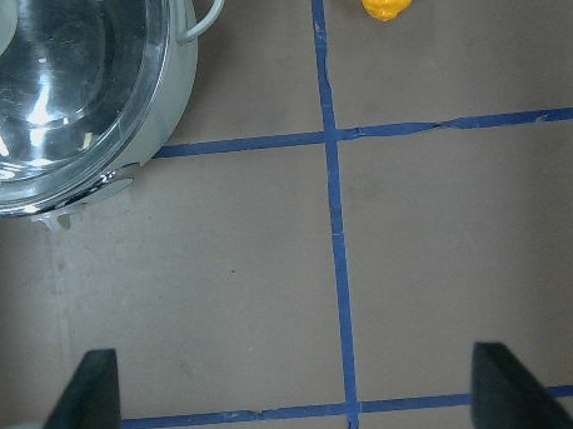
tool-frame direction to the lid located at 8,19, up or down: up
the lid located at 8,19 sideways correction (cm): left by 15.1
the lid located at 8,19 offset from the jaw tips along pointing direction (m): 0.185
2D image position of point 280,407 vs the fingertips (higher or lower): lower
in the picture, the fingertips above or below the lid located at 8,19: below
